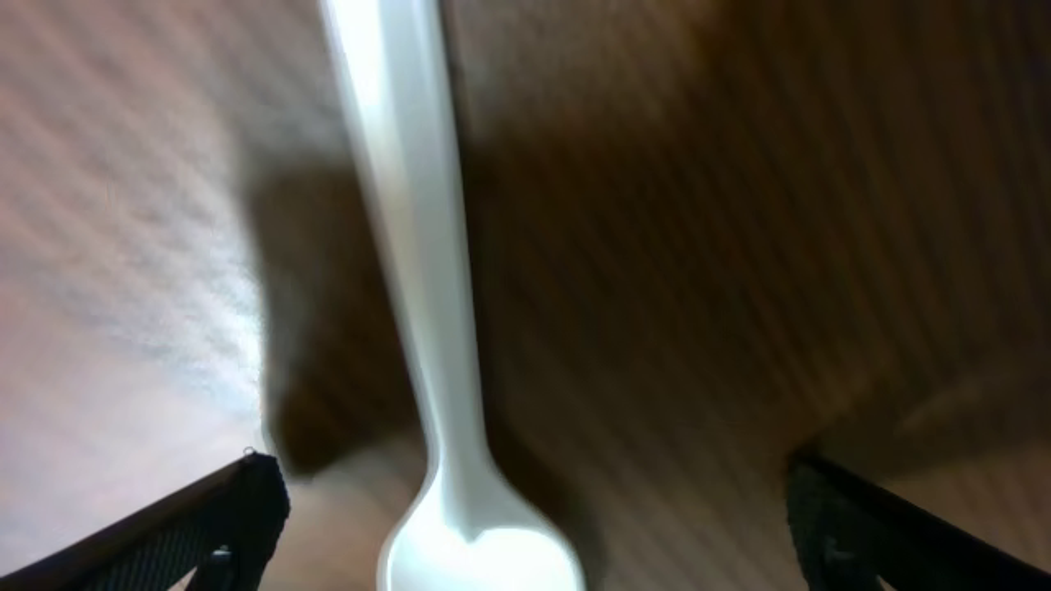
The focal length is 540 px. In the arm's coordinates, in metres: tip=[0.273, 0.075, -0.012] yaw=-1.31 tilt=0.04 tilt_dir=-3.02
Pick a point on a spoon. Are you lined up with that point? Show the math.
Spoon: pixel (472, 540)
Spot straight below the gripper: (523, 485)
Gap right in the picture ~ -0.009 m
Gap up in the picture ~ -0.009 m
Picture right, in the arm's axes = (cos(yaw), sin(yaw)) = (cos(-1.31), sin(-1.31)) = (0.258, -0.966)
Picture up, in the arm's axes = (-sin(yaw), cos(yaw)) = (0.966, 0.258)
Move = gap right * picture right + gap up * picture up = -0.009 * (0.258, -0.966) + (-0.009) * (0.966, 0.258) = (-0.011, 0.006) m
Goal = tip + move = (0.273, 0.075) + (-0.011, 0.006) = (0.262, 0.081) m
Distance to move = sqrt((-0.011)**2 + 0.006**2) = 0.013 m
Lined up (within 0.02 m)? 0.013 < 0.02, so yes
